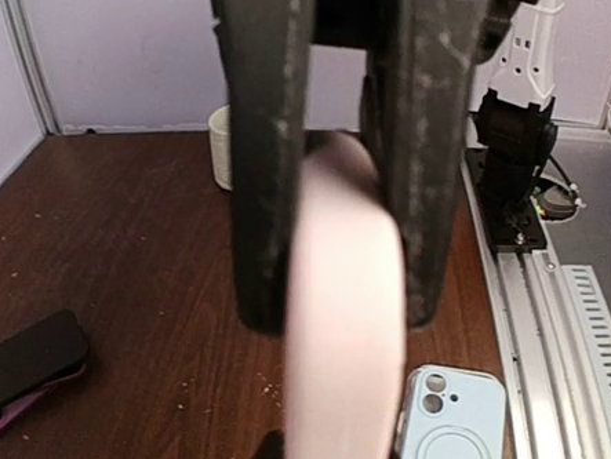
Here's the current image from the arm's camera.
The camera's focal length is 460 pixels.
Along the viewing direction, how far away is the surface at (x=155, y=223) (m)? 0.548 m
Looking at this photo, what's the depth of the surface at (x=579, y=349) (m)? 0.373 m
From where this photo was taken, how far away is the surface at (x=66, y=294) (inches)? 18.3 in
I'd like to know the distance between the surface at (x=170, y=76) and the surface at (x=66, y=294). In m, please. 0.418 m
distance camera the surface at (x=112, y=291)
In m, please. 0.469 m
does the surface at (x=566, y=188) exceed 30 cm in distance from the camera yes
